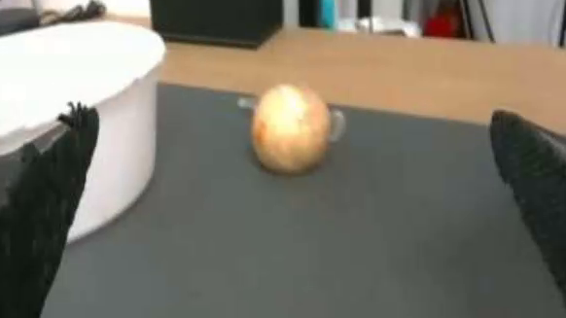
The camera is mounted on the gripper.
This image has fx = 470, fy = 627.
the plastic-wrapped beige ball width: 77 mm
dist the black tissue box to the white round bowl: 332 mm
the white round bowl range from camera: 502 mm
